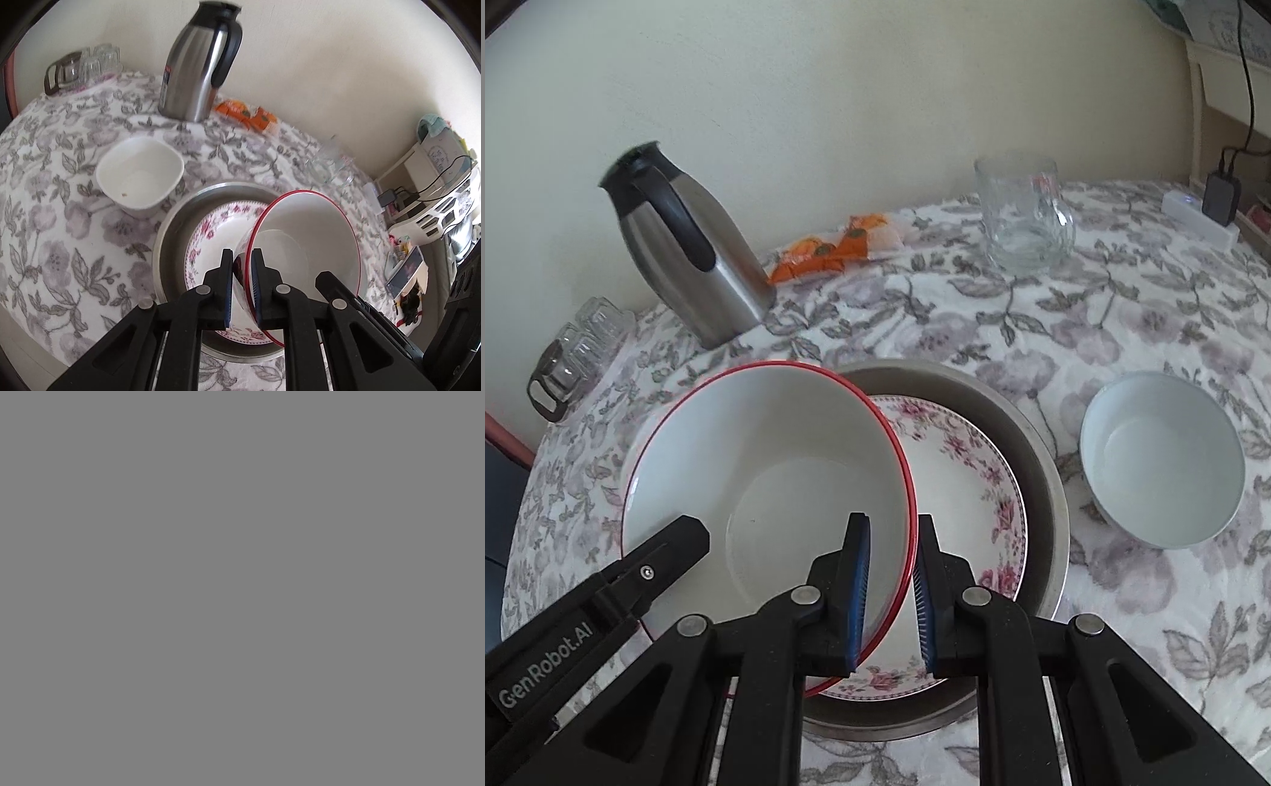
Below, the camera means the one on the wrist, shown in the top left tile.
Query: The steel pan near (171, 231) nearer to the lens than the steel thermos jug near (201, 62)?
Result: Yep.
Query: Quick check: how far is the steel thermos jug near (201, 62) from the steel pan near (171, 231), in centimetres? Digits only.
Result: 28.9
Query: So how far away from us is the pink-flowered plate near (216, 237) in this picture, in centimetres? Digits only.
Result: 22.7
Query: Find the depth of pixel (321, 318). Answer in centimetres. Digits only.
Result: 6.2
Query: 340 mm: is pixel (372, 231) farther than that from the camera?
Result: Yep.
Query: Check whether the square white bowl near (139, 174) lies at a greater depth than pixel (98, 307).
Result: Yep.
